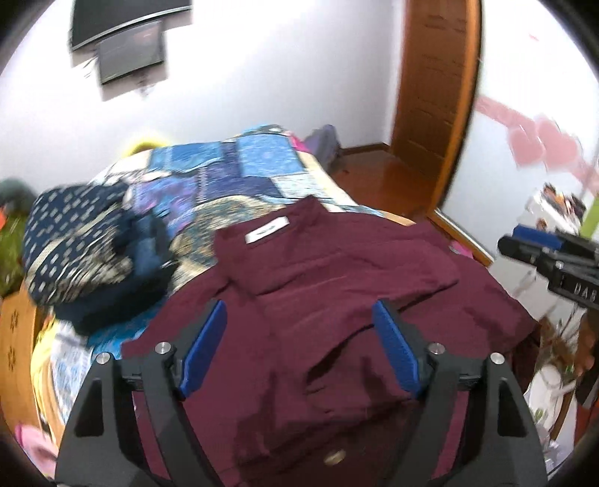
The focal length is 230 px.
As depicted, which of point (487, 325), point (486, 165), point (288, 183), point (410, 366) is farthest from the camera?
point (486, 165)

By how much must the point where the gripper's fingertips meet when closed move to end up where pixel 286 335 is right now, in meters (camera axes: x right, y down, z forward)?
(-0.016, 0.067, 0.106)

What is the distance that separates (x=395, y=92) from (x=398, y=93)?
50mm

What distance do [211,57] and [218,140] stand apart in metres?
0.562

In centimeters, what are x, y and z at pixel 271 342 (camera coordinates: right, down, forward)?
(-3.4, 11.3, 24.1)

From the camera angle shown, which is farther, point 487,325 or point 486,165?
point 486,165

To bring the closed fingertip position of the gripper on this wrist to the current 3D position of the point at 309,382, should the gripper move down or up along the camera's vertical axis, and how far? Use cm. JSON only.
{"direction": "down", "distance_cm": 9.8}

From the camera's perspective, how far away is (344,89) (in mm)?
1522

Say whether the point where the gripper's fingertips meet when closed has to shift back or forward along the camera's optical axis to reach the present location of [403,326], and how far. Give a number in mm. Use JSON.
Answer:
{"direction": "back", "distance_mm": 46}

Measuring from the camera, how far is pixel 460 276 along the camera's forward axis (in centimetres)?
26.8

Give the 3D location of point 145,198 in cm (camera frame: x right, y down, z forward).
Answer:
(-40.5, -11.5, 49.3)

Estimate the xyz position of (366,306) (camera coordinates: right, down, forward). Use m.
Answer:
(0.072, 0.072, 0.241)

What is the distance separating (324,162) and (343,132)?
0.580 meters

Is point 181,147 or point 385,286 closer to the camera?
point 385,286

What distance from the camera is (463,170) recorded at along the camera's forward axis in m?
0.982

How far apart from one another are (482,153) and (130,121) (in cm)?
192.0

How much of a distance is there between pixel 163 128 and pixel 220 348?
4.442 ft

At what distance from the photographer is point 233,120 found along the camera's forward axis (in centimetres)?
129.0

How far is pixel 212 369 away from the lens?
22.5 centimetres

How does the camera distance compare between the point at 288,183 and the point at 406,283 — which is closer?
the point at 406,283

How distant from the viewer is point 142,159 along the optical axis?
57.0 centimetres

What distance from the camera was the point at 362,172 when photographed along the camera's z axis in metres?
1.712

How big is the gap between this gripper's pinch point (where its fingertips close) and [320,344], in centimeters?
10.9

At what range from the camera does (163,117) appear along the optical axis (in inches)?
40.20

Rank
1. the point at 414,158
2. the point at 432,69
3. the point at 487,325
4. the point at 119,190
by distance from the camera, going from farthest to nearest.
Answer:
the point at 414,158 > the point at 432,69 > the point at 119,190 > the point at 487,325

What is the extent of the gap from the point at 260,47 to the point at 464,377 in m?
1.617

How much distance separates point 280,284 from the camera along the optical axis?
0.305m
